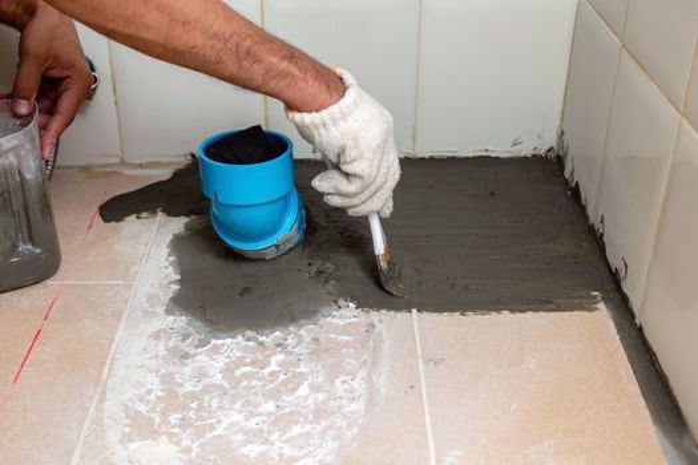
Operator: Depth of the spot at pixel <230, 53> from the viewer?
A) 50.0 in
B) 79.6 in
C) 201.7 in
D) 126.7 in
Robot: A) 50.0 in
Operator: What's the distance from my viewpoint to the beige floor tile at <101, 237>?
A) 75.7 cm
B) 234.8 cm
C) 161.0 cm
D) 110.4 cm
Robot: C) 161.0 cm
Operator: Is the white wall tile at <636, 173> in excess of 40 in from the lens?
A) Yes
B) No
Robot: A) Yes
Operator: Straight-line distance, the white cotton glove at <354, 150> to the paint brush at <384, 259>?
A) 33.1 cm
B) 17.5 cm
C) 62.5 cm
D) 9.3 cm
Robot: B) 17.5 cm
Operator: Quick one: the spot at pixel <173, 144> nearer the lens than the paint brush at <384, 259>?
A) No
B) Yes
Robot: A) No
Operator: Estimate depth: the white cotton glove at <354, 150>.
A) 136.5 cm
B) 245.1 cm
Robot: A) 136.5 cm
